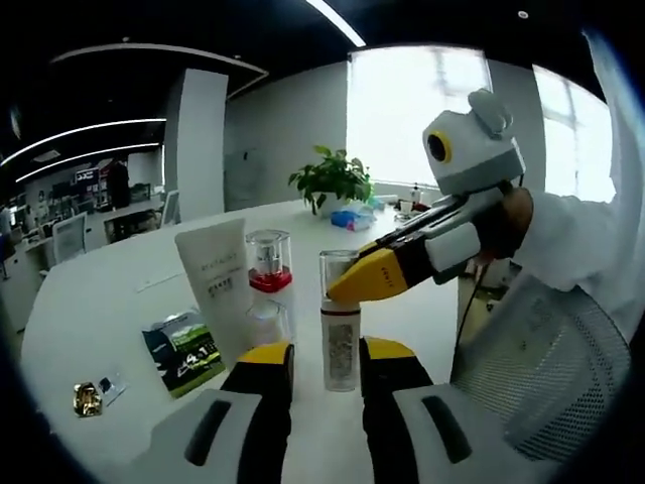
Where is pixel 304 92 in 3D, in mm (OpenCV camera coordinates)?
(-305, -2129, 2492)

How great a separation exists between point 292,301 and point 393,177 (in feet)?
7.857

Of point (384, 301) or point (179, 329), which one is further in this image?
point (384, 301)

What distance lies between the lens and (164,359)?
0.638ft

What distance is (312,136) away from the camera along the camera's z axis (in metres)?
2.623

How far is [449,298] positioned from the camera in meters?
0.373

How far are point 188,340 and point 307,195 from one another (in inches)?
33.09

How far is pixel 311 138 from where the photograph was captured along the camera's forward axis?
2.637m

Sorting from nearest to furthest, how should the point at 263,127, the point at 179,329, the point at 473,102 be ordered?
the point at 473,102, the point at 179,329, the point at 263,127

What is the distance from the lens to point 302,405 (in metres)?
0.179

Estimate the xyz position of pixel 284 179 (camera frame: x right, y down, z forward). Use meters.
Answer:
(-0.610, -0.908, 3.004)

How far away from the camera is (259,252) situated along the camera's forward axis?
0.605ft

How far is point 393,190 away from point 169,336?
240.7cm

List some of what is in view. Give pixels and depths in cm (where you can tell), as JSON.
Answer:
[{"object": "white bench", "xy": [91, 303]}, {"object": "white tube", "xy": [214, 277], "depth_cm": 14.1}, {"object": "clear-capped bottle", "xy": [340, 324]}, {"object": "red-banded clear jar", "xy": [270, 264]}]

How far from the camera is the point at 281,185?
10.034ft

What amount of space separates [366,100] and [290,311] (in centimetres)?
274.0

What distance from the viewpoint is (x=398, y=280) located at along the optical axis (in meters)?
0.116

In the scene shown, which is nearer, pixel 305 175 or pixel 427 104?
pixel 305 175
